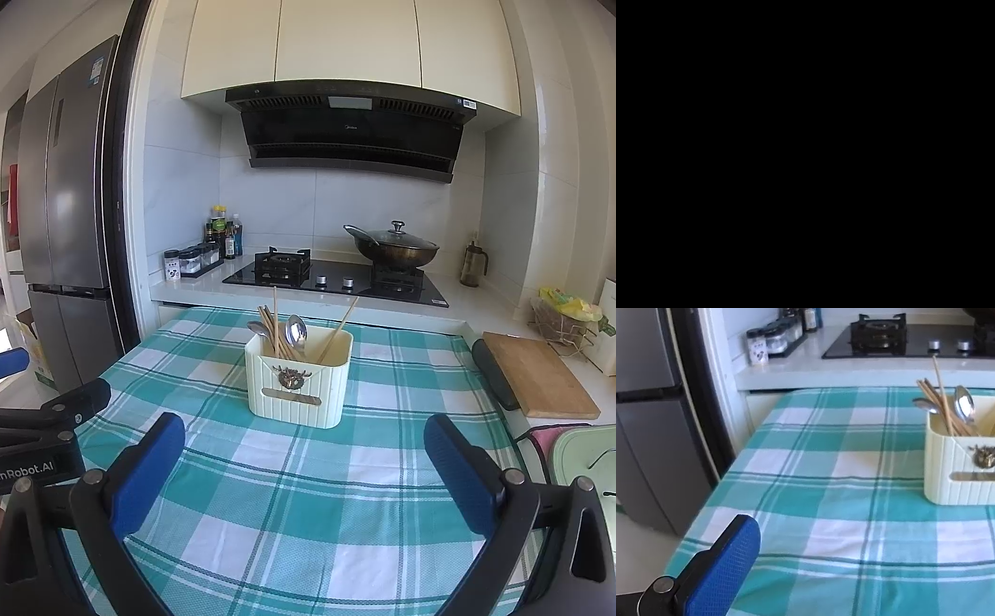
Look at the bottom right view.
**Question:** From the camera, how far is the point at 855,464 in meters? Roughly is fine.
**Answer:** 0.55

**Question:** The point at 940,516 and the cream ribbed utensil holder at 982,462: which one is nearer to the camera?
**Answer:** cream ribbed utensil holder at 982,462

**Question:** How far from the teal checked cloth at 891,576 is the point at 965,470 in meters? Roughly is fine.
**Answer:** 0.17

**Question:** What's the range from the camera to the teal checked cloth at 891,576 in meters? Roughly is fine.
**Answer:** 0.36

